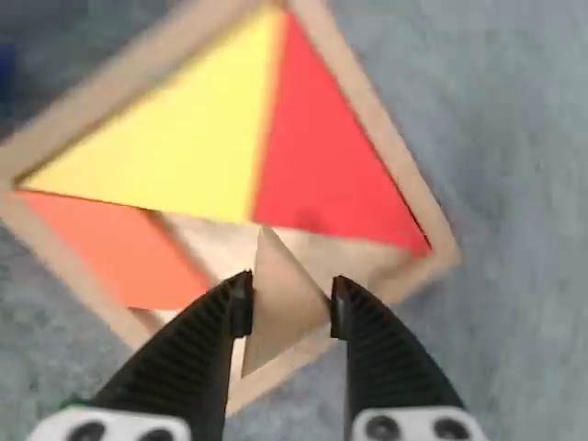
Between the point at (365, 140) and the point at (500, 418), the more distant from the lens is the point at (500, 418).
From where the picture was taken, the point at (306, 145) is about 13.7 centimetres away.
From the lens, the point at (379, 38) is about 14.3 centimetres away.
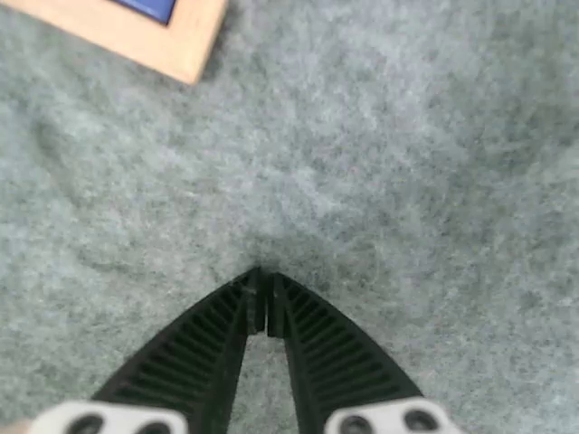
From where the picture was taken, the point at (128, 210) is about 11.0 centimetres away.
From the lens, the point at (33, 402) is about 12.5 centimetres away.
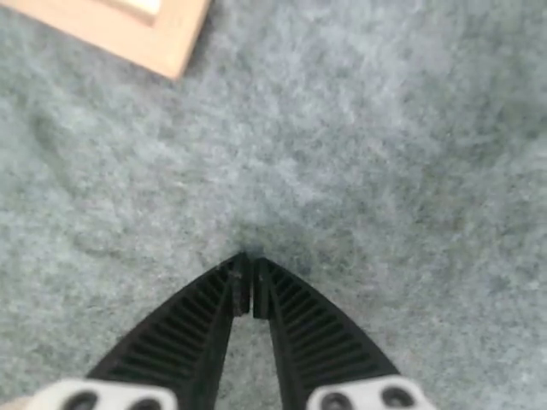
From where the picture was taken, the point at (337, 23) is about 10.2 centimetres away.
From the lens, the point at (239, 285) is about 10.5 centimetres away.
